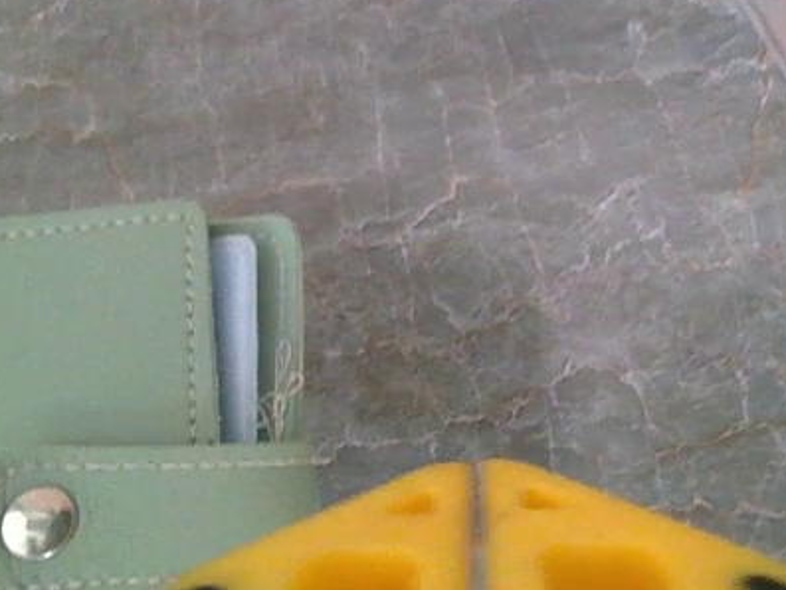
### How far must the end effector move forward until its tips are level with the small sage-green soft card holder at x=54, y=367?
3.4 centimetres

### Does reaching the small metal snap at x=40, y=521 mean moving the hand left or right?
Left

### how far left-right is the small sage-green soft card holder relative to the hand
Left by 7.0 centimetres

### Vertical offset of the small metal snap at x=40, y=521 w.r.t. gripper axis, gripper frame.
Down by 2.0 centimetres

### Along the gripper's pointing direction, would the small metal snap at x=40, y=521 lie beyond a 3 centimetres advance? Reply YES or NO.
NO

